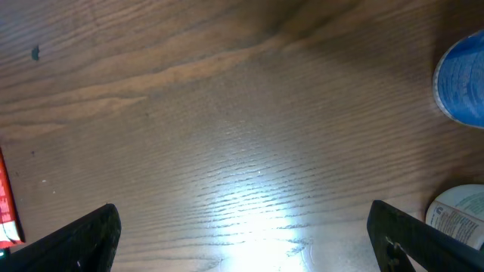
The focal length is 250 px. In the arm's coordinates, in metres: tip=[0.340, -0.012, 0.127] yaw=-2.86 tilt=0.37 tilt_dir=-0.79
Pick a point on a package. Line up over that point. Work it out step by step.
Package: at (454, 216)
Going straight down, the gripper lands at: (267, 158)
Offset right in the image ≈ 0.137 m
Offset up in the image ≈ -0.030 m
Image right, in the arm's axes = (cos(yaw), sin(yaw)) = (cos(-2.86), sin(-2.86)) = (-0.961, -0.278)
Image up, in the arm's axes = (-sin(yaw), cos(yaw)) = (0.278, -0.961)
Move = offset right * image right + offset up * image up = 0.137 * (-0.961, -0.278) + (-0.030) * (0.278, -0.961) = (-0.140, -0.009) m
New position = tip + move = (0.340, -0.012) + (-0.140, -0.009) = (0.200, -0.021) m
Length of the move = sqrt((-0.140)^2 + (-0.009)^2) = 0.140 m
Already lined up (within 0.02 m)? 0.140 >= 0.02, so no
